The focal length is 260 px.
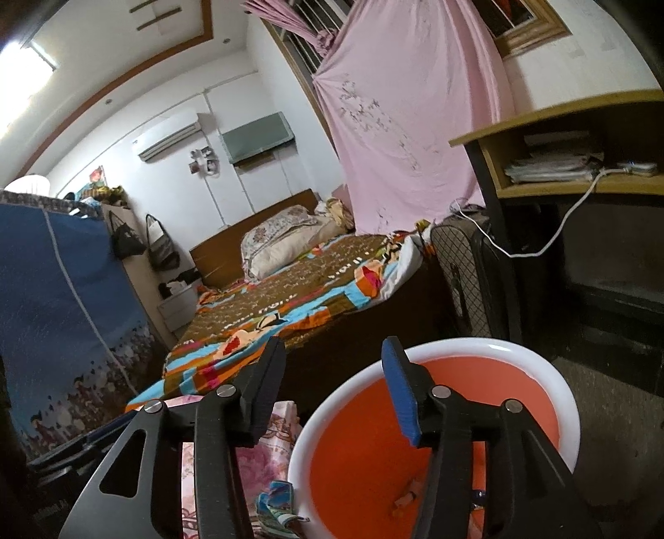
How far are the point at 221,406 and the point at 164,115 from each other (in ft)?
10.97

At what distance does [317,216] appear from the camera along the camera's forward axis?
2200mm

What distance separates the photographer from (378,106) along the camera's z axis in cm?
109.7

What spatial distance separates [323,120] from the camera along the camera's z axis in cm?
169.4

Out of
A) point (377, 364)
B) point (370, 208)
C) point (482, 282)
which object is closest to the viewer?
point (377, 364)

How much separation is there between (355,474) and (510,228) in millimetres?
548

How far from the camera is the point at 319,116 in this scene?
1.70m

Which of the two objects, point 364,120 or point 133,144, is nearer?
point 364,120

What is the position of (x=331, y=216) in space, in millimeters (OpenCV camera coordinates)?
(19, -521, 2182)

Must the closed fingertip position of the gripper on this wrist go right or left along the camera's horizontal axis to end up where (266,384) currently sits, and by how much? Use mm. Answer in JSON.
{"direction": "left", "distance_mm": 25}

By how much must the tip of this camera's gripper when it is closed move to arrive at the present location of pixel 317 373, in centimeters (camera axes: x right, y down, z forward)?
(-3.3, 23.5, 55.2)

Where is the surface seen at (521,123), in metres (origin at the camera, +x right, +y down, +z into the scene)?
(0.325, -0.259, 0.279)

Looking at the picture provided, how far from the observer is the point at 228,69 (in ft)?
7.14

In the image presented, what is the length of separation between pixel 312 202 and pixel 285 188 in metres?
0.33

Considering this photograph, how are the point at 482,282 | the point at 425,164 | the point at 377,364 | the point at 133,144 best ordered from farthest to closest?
1. the point at 133,144
2. the point at 425,164
3. the point at 482,282
4. the point at 377,364

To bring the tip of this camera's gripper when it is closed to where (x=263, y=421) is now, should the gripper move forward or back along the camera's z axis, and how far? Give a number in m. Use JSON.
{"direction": "back", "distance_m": 0.051}

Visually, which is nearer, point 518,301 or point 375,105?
point 518,301

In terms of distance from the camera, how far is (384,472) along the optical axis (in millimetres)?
259

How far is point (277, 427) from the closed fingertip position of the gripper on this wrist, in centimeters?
21.6

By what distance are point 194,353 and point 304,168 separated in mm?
2302

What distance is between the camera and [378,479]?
0.25 metres

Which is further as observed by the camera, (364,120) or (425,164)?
(364,120)

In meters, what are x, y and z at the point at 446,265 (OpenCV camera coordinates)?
(0.358, -0.034, 0.722)

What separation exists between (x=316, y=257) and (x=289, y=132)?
162.0 centimetres

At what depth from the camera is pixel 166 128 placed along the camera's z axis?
1.99m

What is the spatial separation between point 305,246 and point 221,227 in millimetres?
1056

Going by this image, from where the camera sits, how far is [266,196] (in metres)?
2.56
